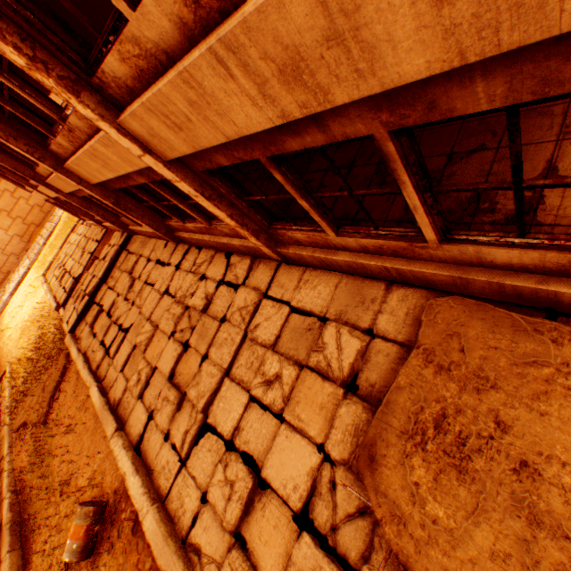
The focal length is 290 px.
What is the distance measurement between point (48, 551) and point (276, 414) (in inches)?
334

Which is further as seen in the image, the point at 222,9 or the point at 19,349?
the point at 19,349

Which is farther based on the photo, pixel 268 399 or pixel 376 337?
pixel 268 399

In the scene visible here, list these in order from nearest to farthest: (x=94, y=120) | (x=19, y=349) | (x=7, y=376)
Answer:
(x=94, y=120) < (x=7, y=376) < (x=19, y=349)

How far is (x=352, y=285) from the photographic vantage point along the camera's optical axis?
4.52 meters

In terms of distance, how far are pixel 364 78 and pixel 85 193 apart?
11188 mm

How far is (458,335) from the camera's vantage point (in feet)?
9.58

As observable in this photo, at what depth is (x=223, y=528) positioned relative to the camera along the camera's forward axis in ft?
13.6

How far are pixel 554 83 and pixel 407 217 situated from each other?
2.69 m

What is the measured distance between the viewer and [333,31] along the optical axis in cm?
144

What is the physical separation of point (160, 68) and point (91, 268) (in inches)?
603

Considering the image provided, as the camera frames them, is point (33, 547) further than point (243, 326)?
Yes

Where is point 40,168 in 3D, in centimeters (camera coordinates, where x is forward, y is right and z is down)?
(912, -782, -375)

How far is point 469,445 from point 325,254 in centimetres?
306

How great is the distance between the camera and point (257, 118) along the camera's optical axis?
7.50ft

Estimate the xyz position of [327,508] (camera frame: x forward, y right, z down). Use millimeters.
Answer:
(3434, 510, 2688)

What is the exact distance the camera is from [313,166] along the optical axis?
593cm

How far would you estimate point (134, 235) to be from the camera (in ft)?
42.4

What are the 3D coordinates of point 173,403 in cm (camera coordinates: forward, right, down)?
(593, -232, 245)

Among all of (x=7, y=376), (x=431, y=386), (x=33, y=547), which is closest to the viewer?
(x=431, y=386)

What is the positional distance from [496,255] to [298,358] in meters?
2.99

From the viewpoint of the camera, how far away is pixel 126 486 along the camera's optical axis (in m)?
6.09

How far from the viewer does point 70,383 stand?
11.2 m
